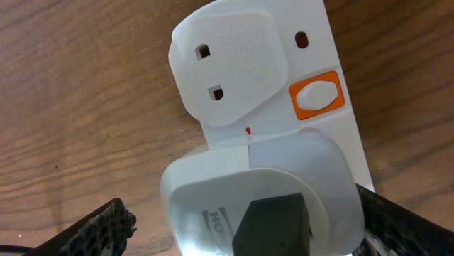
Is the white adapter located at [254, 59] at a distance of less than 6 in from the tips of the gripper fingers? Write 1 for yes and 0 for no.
1
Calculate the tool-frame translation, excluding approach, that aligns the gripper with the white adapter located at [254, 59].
right 0.5 in; up 2.2 in
